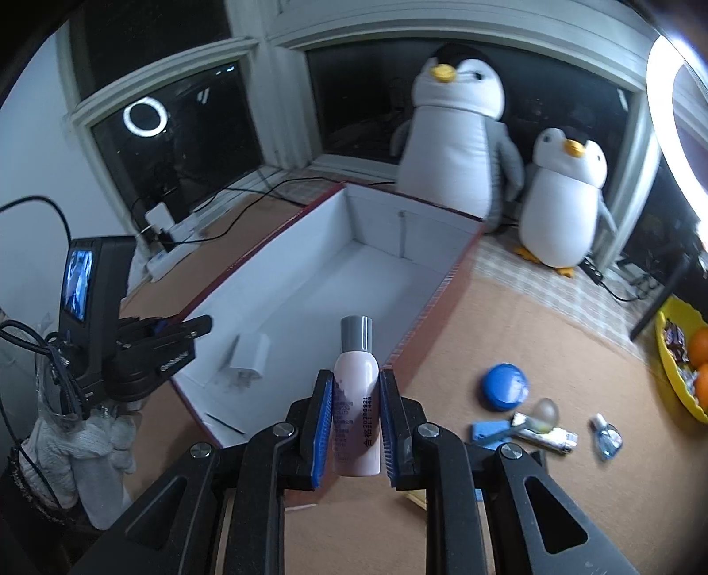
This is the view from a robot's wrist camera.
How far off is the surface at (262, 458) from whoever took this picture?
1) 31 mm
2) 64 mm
2
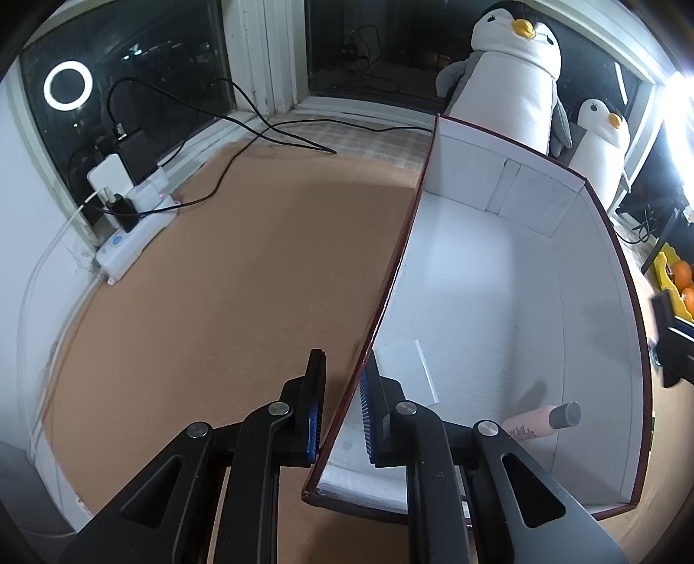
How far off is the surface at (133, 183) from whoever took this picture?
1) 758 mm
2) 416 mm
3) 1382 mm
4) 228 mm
4
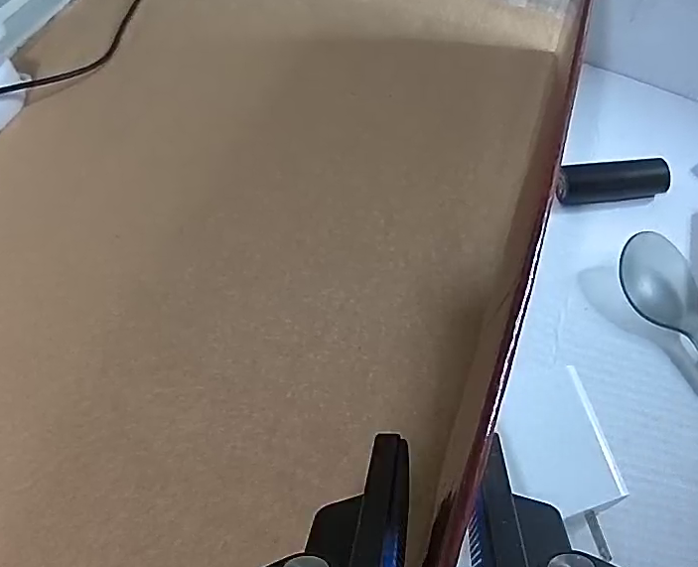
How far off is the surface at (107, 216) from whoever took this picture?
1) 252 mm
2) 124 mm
1
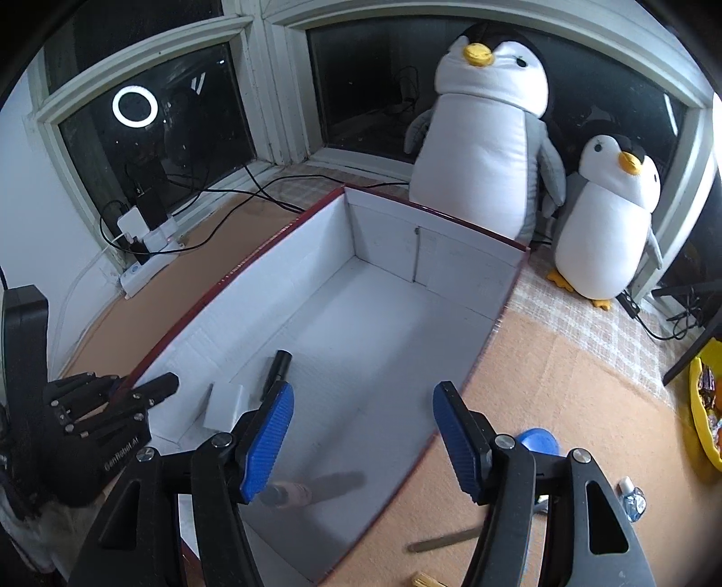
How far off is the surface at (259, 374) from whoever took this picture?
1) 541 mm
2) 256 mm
2
